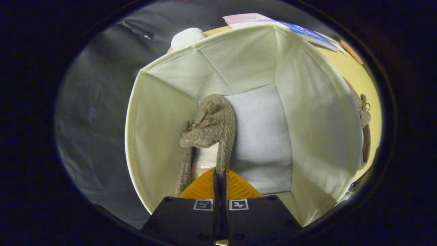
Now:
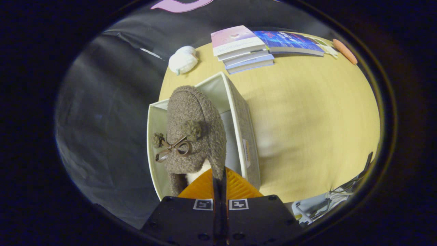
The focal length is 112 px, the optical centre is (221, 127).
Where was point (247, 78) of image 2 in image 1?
hidden
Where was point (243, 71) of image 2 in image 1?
hidden
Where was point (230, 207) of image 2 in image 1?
on the gripper
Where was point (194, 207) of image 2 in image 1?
on the gripper
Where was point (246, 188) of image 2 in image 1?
on the gripper
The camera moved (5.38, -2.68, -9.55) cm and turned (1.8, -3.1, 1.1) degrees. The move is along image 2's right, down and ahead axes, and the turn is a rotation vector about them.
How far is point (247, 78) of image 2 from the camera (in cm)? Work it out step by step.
Same point in image 1: hidden, so can't triangulate
Estimated depth: about 32.1 cm
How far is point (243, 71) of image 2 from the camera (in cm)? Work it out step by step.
Same point in image 1: hidden, so can't triangulate
Estimated depth: about 32.8 cm
